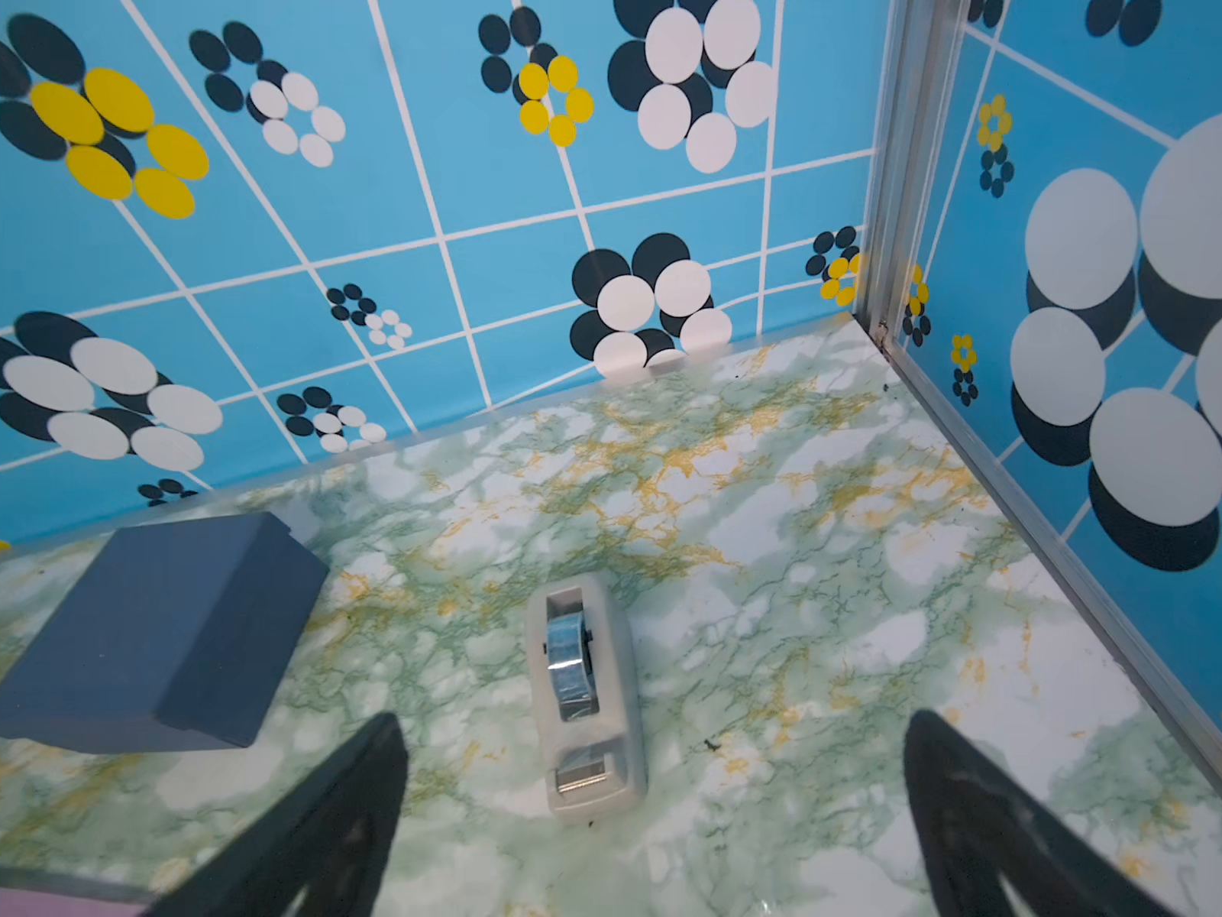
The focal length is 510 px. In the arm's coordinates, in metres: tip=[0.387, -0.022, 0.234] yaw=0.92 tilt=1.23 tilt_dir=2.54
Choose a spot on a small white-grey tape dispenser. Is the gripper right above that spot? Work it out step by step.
Small white-grey tape dispenser: at (579, 641)
Going straight down, the gripper lands at: (717, 876)
Offset right in the picture ≈ -0.062 m
Offset up in the picture ≈ 0.091 m
Picture right, in the arm's axes = (cos(yaw), sin(yaw)) = (cos(0.92), sin(0.92)) = (0.606, 0.796)
Picture up, in the arm's axes = (-sin(yaw), cos(yaw)) = (-0.796, 0.606)
Move = offset right * picture right + offset up * picture up = -0.062 * (0.606, 0.796) + 0.091 * (-0.796, 0.606) = (-0.110, 0.006) m
Target = tip + move = (0.387, -0.022) + (-0.110, 0.006) = (0.277, -0.016) m
Distance to move = sqrt((-0.110)^2 + 0.006^2) = 0.110 m
Lined up (within 0.02 m)? 0.110 >= 0.02, so no
